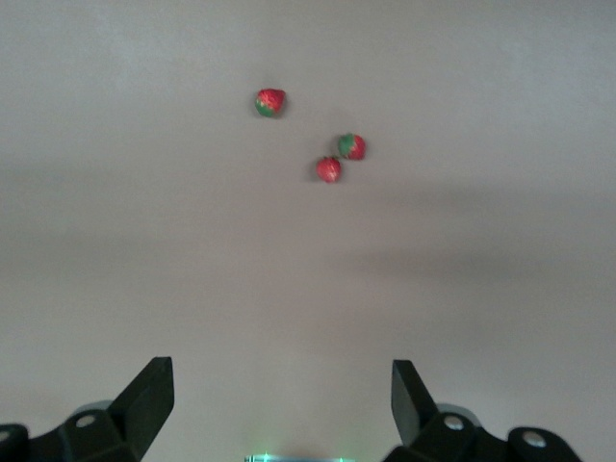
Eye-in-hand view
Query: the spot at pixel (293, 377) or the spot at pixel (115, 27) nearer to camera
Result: the spot at pixel (115, 27)
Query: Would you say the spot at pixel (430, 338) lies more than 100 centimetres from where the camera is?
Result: nope
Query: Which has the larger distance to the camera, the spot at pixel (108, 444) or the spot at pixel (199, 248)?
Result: the spot at pixel (199, 248)
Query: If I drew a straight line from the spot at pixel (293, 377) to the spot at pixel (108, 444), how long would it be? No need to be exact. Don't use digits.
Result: fifty-three centimetres
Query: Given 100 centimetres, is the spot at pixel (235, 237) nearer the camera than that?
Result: yep
